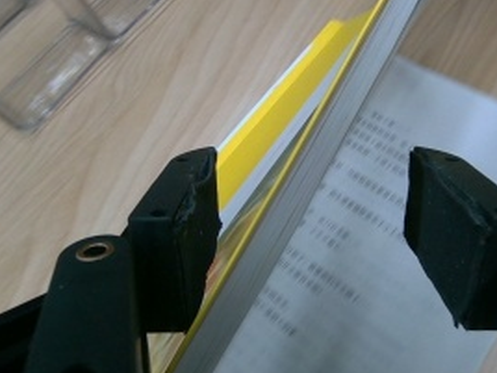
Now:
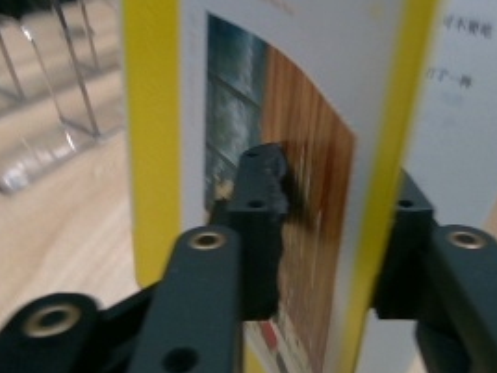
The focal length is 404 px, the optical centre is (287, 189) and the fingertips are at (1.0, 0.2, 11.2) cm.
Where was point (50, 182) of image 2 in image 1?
[73, 106]
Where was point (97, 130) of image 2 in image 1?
[106, 31]
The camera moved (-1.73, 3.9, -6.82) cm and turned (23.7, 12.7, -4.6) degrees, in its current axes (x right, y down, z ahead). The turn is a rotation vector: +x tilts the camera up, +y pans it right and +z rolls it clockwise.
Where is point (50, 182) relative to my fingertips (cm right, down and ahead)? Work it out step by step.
Match in image 1: (73, 106)
Lens distortion: small
With the camera's turn undone = (73, 106) rotated by (-23.7, -12.7, 4.6) degrees = (-55, 253)
Shift in x = -55 − 50 = -105 px
Pixels from centre = -55 − 287 = -342 px
Depth = (focal length × move right − pixels from centre × move ahead) ÷ shift = (404 × (-1.73) − (-342) × (-6.82)) ÷ (-105) = (-698.92 − 2332.44) ÷ (-105) = -3031.36 ÷ (-105) = 28.9 cm
Right of the camera = (x − centre x) × depth ÷ focal length = (50 − 287) × 28.9 ÷ 404 = -17.0 cm
Down from the camera = (y − centre y) × depth ÷ focal length = (182 − 189) × 28.9 ÷ 404 = -0.5 cm
From the fingertips = (right, down, depth) − fingertips = (-17.0, -0.5, 28.9) − (1.0, 0.2, 11.2) = (-18.0, -0.7, 17.7) cm
Would the fingertips close on that exact spot? no
